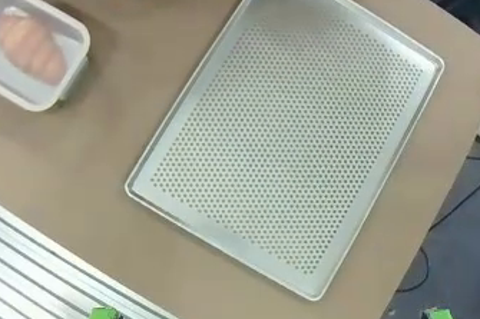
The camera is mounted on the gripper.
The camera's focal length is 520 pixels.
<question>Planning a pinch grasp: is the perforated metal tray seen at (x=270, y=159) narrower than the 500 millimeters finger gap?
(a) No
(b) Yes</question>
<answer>(b)</answer>
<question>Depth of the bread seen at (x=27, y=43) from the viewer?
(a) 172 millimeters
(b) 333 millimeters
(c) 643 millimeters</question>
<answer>(c)</answer>
